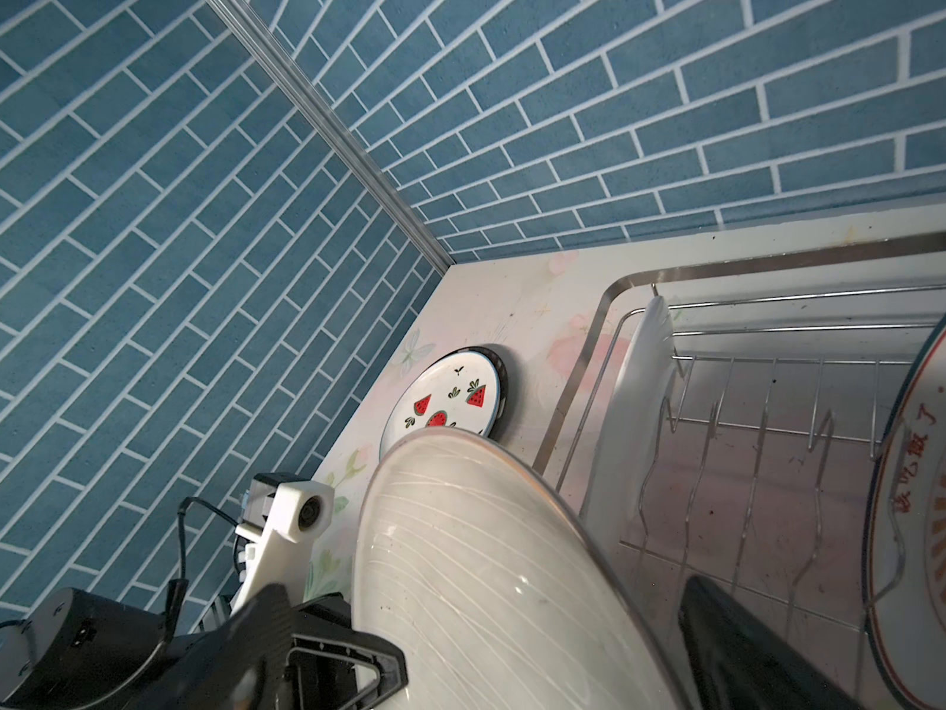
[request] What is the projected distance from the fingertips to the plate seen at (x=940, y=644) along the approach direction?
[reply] 3.6 centimeters
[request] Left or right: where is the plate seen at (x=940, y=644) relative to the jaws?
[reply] Right
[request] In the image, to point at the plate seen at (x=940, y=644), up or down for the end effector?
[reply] Down
